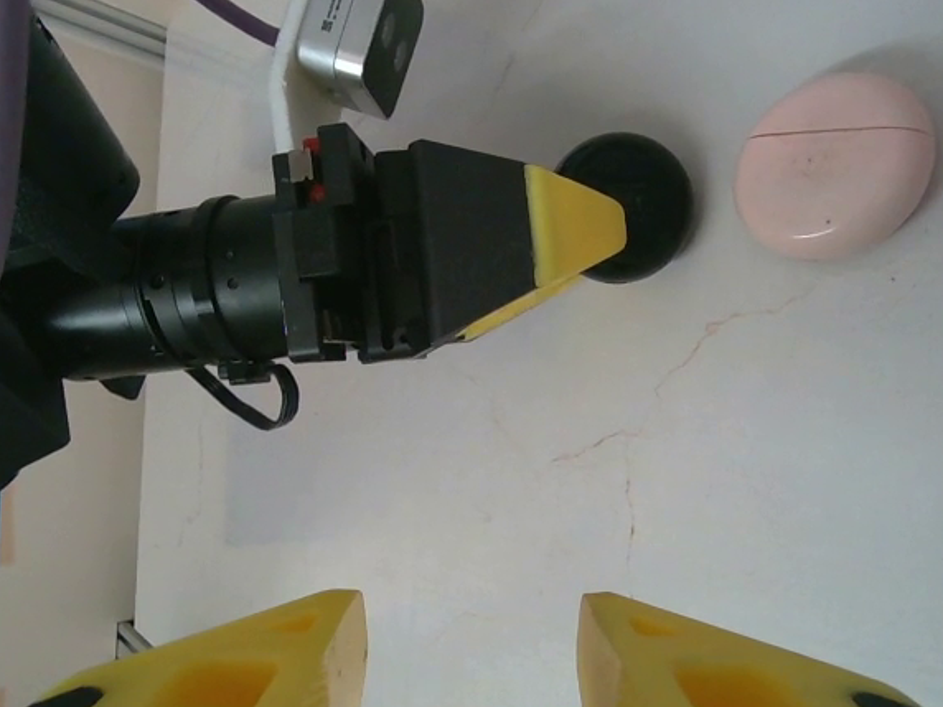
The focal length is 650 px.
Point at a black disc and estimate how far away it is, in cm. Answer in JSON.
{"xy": [628, 167], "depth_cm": 21.1}
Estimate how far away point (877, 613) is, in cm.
17.0
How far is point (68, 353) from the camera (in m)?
0.222
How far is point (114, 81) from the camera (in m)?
0.799
